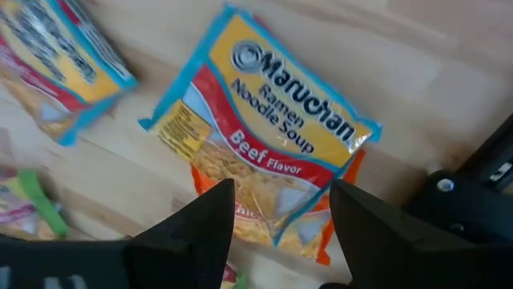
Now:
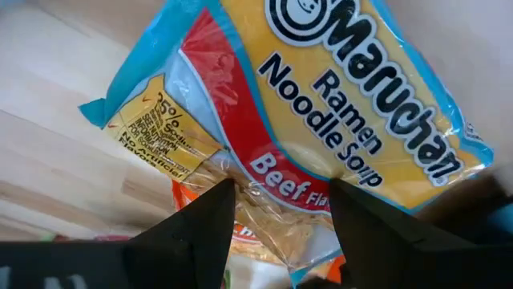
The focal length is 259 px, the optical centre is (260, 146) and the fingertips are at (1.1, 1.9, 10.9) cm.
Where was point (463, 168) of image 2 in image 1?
[358, 132]
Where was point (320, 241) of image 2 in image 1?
[285, 196]
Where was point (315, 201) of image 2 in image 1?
[273, 165]
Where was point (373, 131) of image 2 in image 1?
[296, 113]
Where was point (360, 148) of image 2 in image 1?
[292, 125]
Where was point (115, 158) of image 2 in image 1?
[168, 181]
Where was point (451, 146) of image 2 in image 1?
[345, 118]
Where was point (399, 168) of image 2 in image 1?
[320, 136]
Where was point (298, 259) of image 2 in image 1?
[272, 215]
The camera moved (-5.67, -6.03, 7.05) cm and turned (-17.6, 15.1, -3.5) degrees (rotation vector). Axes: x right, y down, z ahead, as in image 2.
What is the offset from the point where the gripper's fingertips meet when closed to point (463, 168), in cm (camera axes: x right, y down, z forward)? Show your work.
Match in image 1: (358, 132)
Lens distortion: small
Without the rotation = (358, 132) rotated by (17.6, -15.1, 3.5) degrees = (292, 56)
Disparity in x = 292 − 463 = -171 px
Pixels from centre = 292 − 260 = 32 px
Depth = (focal length × move right − pixels from centre × move ahead) / disparity = (259 × (-5.67) − 32 × 7.05) / (-171) = (-1468.53 − 225.6) / (-171) = -1694.13 / (-171) = 9.9 cm
Right of the camera = (x − centre x) × depth / focal length = (463 − 260) × 9.9 / 259 = 7.8 cm
Down from the camera = (y − centre y) × depth / focal length = (168 − 146) × 9.9 / 259 = 0.8 cm
Offset = (right, down, depth) − fingertips = (7.8, 0.8, 9.9) − (1.1, 1.9, 10.9) = (6.7, -1.1, -1.0) cm
Would closing now pinch that exact spot? no
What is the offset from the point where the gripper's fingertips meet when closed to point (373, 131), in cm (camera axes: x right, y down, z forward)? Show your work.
Match in image 1: (296, 113)
Lens distortion: small
Without the rotation = (296, 113) rotated by (17.6, -15.1, 3.5) degrees = (232, 26)
Disparity in x = 232 − 373 = -141 px
Pixels from centre = 232 − 260 = -28 px
Depth = (focal length × move right − pixels from centre × move ahead) / disparity = (259 × (-5.67) − (-28) × 7.05) / (-141) = (-1468.53 − (-197.4)) / (-141) = -1271.13 / (-141) = 9.0 cm
Right of the camera = (x − centre x) × depth / focal length = (373 − 260) × 9.0 / 259 = 3.9 cm
Down from the camera = (y − centre y) × depth / focal length = (131 − 146) × 9.0 / 259 = -0.5 cm
Offset = (right, down, depth) − fingertips = (3.9, -0.5, 9.0) − (1.1, 1.9, 10.9) = (2.8, -2.4, -1.9) cm
Would closing now pinch that exact spot? no
